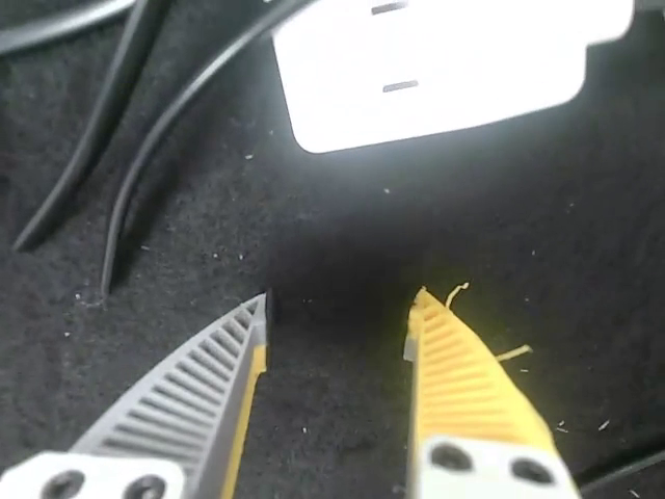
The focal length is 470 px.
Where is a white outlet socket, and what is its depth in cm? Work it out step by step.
Location: (436, 62)
Edges: (282, 83), (630, 23)
Span in pixels = sqrt((630 - 282)^2 + (83 - 23)^2) = 353 px
Physical span ≈ 5.7 cm
Depth = focal length * physical span / span in pixels = 470 * 5.7 / 353 = 7.6 cm
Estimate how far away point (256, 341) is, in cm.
10.9
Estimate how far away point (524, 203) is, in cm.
11.3
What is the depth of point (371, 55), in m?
0.078
